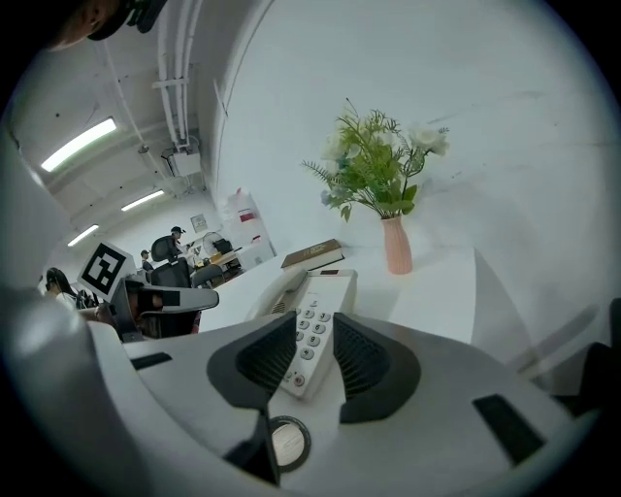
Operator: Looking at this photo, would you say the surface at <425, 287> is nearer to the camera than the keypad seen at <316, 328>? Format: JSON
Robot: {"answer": false}
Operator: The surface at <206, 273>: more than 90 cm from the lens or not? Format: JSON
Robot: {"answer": true}
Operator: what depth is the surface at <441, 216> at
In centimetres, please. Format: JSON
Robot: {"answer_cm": 28.8}
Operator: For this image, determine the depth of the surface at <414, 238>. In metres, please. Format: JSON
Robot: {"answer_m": 0.364}
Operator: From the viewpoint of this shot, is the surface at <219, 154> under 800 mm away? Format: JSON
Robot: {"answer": false}
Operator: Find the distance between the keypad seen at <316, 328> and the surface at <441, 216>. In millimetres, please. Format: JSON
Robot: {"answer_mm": 381}
